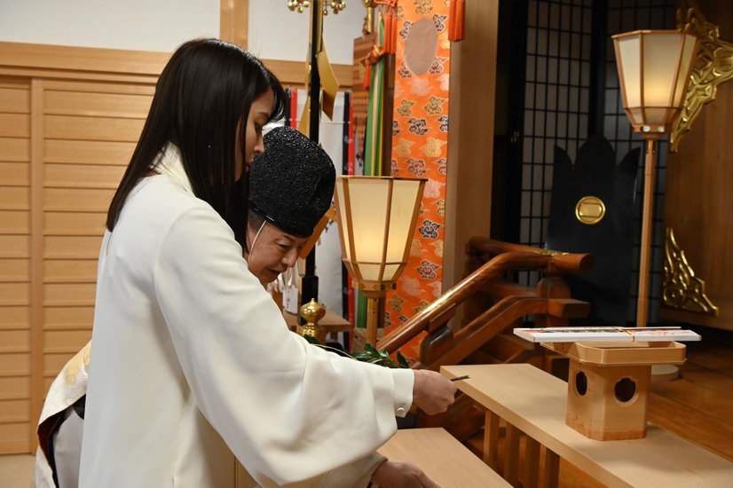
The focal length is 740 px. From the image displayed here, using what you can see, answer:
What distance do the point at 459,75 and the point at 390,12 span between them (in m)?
0.78

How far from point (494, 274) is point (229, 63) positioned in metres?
3.19

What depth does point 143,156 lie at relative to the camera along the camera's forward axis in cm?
146

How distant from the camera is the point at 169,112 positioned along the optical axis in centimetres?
145

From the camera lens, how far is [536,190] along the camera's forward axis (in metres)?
7.22

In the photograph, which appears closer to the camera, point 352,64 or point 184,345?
point 184,345

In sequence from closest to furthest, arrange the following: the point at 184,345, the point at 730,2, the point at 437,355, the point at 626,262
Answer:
1. the point at 184,345
2. the point at 437,355
3. the point at 626,262
4. the point at 730,2

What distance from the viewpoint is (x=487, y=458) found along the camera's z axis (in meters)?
2.97

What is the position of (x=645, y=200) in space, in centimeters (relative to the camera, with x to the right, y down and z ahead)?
(157, -25, 414)

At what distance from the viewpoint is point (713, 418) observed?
434cm

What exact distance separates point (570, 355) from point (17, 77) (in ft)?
16.9

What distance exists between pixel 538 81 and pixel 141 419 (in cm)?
643

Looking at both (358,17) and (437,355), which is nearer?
(437,355)

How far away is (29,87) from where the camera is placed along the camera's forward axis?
5.72 metres

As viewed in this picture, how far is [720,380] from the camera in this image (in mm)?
5277

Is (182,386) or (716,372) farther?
(716,372)

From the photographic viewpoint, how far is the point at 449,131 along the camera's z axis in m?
5.39

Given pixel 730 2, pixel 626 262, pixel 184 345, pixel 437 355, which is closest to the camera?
pixel 184 345

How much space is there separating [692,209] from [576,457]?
550 centimetres

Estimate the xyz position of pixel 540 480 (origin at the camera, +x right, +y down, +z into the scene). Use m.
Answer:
(0.82, 1.11, 3.46)

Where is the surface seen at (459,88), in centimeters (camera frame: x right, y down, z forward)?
(67, -113, 533)

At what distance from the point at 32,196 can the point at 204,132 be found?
485 cm

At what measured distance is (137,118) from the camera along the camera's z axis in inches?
233
